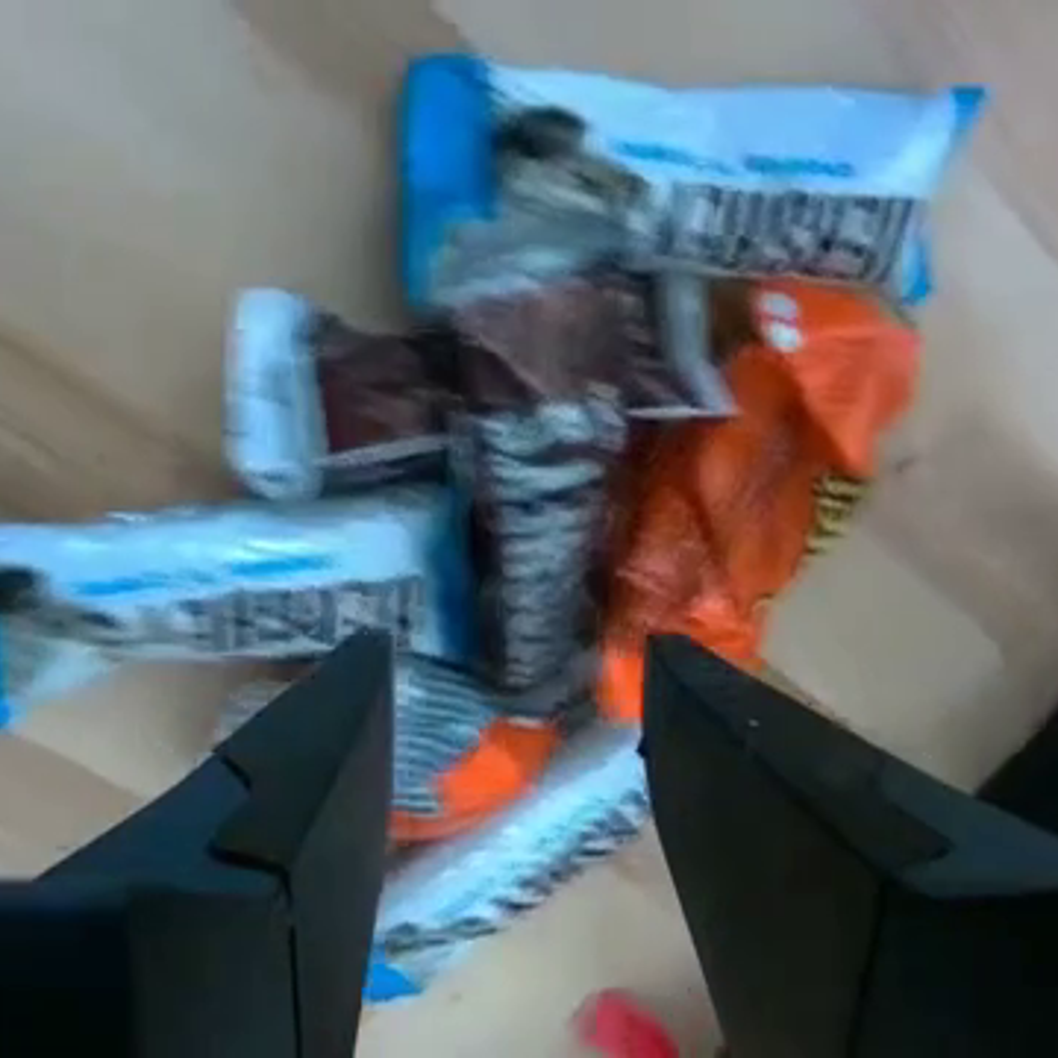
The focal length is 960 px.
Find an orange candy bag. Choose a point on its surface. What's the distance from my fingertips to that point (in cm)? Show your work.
Where the fingertips would meet: at (545, 688), depth ≈ 10.9 cm
Orange candy bag: at (745, 486), depth ≈ 15.4 cm
Forward = object depth - fingertip depth = 15.4 - 10.9 = 4.5 cm
Right of the fingertips ≈ 3.7 cm
Down from the fingertips ≈ -2.5 cm
Distance = √(forward² + right² + down²) = √(4.5² + 3.7² + (-2.5)²) = 6.3 cm
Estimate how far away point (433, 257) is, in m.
0.131
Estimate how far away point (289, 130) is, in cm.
13.8
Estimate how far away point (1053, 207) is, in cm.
16.7
